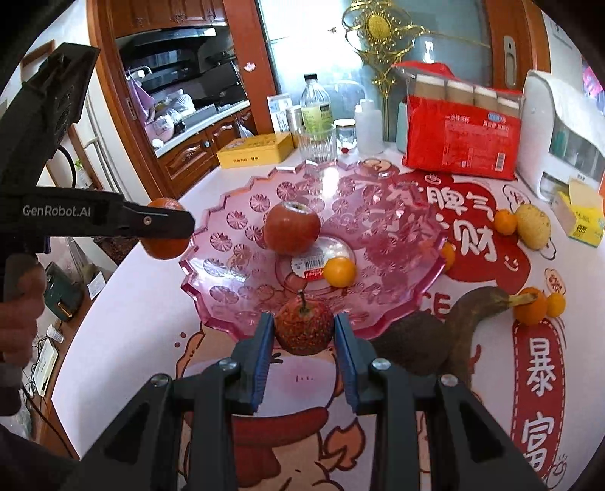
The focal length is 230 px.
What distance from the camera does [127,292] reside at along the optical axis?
30.6cm

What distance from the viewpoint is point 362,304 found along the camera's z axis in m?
0.196

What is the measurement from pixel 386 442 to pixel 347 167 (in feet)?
1.045

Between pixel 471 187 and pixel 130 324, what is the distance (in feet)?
2.073

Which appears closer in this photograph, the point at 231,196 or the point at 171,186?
the point at 231,196

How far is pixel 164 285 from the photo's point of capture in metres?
0.301

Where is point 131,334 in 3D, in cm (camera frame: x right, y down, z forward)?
(-24.2, 10.5, 24.7)

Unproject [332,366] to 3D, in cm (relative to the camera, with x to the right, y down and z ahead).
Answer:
(2.7, 9.7, 19.4)

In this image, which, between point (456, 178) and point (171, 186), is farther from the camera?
point (171, 186)

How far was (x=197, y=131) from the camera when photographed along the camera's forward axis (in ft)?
4.058

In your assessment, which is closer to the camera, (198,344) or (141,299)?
(198,344)

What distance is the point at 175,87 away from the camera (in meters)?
1.344

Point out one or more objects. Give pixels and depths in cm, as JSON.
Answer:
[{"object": "speckled red apple", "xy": [303, 328], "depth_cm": 10.6}]

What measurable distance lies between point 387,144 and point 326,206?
0.343 meters

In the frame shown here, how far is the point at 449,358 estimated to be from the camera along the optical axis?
152 millimetres

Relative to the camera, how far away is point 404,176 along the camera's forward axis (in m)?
0.391

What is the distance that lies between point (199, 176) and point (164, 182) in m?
0.345

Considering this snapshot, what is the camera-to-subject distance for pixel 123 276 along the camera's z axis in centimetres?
33.7
